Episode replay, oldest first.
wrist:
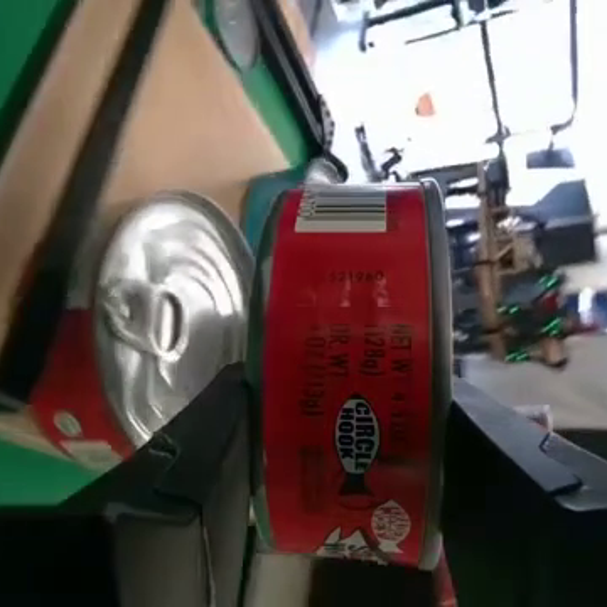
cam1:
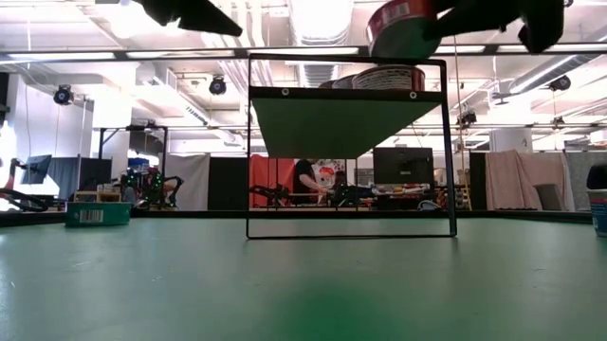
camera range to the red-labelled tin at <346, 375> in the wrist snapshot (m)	0.088
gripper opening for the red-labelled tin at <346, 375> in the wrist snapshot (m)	0.031
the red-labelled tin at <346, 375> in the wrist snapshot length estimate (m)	0.067
